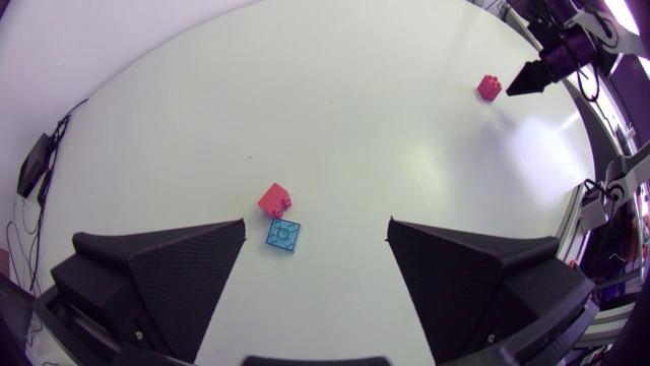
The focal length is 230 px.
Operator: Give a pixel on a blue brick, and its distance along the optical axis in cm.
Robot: 282,236, 23.9 centimeters
